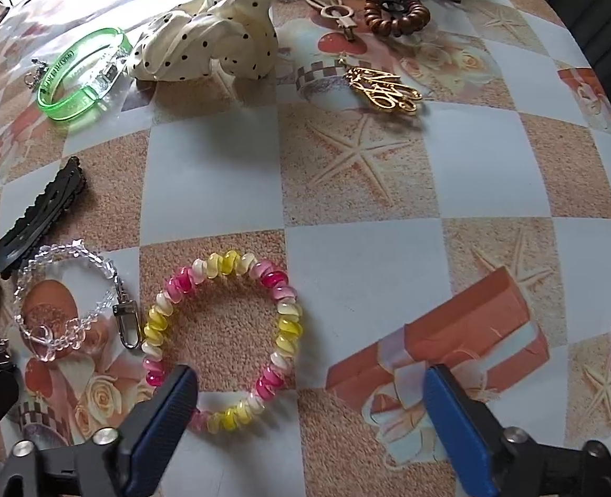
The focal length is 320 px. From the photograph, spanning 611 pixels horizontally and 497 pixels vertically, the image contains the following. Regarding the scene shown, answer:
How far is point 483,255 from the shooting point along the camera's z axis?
0.127 m

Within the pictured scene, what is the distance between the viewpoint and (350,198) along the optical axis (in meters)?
0.135

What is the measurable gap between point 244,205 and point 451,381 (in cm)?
10.6

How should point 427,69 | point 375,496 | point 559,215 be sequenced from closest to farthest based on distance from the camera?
1. point 375,496
2. point 559,215
3. point 427,69

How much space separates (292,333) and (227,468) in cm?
6.8

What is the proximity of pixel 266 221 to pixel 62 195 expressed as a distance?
0.378ft

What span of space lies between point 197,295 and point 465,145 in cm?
14.3

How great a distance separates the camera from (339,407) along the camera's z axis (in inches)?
4.56

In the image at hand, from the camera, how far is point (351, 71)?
0.490 ft

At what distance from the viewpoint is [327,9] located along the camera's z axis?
16.0 cm

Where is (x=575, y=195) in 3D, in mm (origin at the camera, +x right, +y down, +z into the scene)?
(150, -35, 133)

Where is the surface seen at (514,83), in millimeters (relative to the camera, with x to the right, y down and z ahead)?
(127, -106, 150)

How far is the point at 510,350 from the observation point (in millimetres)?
117

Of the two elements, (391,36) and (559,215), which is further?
(391,36)

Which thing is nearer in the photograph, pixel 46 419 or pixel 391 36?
pixel 46 419

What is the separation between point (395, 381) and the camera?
11.7 centimetres

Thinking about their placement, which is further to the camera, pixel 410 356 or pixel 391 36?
pixel 391 36

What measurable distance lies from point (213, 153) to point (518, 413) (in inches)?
7.35

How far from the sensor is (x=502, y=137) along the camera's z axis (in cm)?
14.1

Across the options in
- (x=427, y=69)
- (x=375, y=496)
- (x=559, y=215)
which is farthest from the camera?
(x=427, y=69)

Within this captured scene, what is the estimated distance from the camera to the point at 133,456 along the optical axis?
0.191ft

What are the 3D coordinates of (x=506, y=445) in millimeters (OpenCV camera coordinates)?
(53, 50, 61)

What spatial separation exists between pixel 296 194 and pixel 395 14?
134 mm
